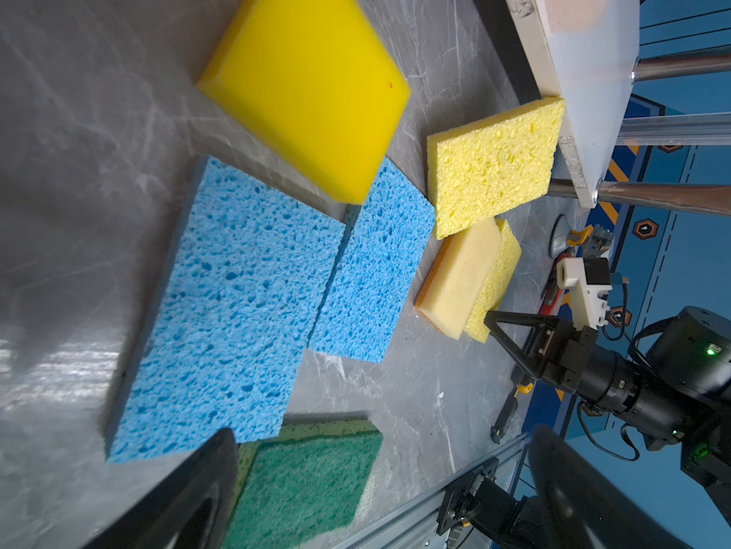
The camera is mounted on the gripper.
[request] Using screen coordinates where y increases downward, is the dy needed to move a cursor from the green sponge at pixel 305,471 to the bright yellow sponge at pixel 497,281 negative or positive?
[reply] Negative.
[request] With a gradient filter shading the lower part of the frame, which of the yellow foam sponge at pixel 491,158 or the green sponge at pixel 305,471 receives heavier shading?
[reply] The green sponge.
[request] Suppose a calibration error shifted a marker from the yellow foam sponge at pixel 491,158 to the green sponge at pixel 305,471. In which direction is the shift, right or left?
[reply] Left.
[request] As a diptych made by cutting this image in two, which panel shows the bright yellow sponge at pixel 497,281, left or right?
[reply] Right.
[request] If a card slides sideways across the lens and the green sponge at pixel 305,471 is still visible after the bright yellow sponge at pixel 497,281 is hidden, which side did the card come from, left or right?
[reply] Right.
